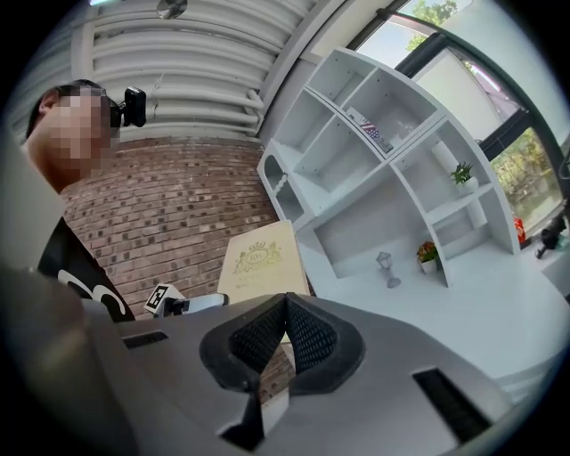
Looking through the camera, pixel [262, 347] is about 7 centimeters away.
From the viewpoint of this photo, pixel [272, 240] is 25 centimeters away.
Along the optical axis, pixel [237, 146] is offset behind pixel [197, 240] by 56 centimeters.
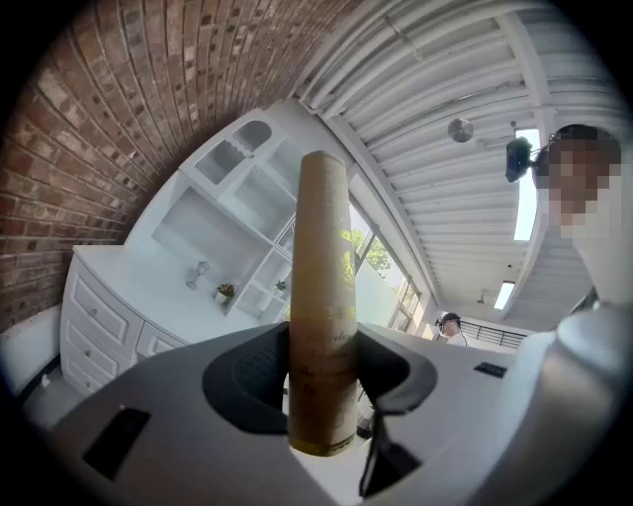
Looking through the camera, pixel [210, 131] is about 67 centimeters away.
From the viewpoint of this photo, pixel [345, 275] is 9 centimeters away.
Along the optical axis, pixel [437, 263] is offset behind pixel [404, 208] by 60 centimeters.
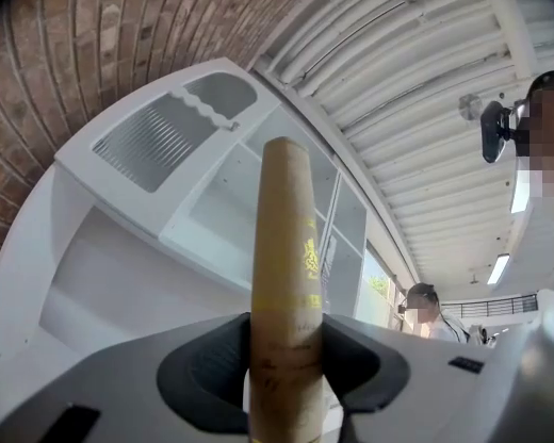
Looking through the camera, pixel [156, 322] is about 40 centimeters away.
From the viewpoint of this photo, pixel [209, 288] is 54 centimeters away.
Along the optical axis, pixel [393, 153] is offset behind pixel [202, 285] by 89 centimeters.
